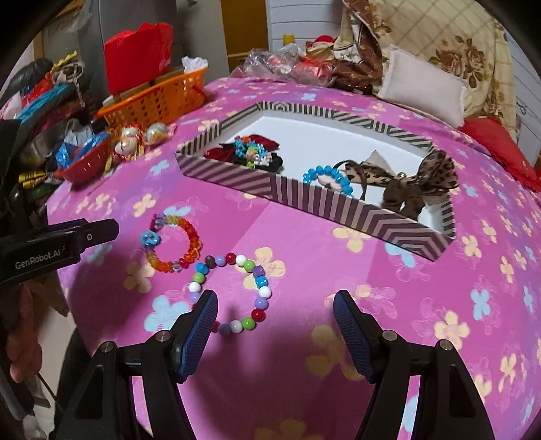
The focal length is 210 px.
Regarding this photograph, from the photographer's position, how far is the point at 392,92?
1.951 ft

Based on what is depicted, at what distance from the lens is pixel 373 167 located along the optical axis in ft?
0.71

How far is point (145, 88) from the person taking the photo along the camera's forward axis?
0.32 metres

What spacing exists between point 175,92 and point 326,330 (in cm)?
58.7

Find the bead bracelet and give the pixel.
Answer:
[232,293]

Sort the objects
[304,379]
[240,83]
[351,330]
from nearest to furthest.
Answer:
1. [351,330]
2. [304,379]
3. [240,83]

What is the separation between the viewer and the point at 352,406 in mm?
99

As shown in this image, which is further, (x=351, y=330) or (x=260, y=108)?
(x=260, y=108)

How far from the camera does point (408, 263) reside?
16.2 centimetres

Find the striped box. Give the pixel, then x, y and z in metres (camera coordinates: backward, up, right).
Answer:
(338, 206), at (-0.175, 0.029, 0.058)

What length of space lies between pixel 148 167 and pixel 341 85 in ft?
2.73

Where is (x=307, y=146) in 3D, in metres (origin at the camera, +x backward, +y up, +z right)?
(-0.285, 0.140, 0.052)

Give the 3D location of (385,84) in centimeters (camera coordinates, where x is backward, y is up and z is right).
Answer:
(-60.7, 66.8, 48.6)

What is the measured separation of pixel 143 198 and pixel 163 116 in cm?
32.0

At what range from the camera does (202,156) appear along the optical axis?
278mm

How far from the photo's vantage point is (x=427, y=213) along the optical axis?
194mm

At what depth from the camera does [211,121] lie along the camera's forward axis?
0.36 meters

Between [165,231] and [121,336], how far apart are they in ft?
0.39

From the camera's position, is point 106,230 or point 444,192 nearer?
point 106,230
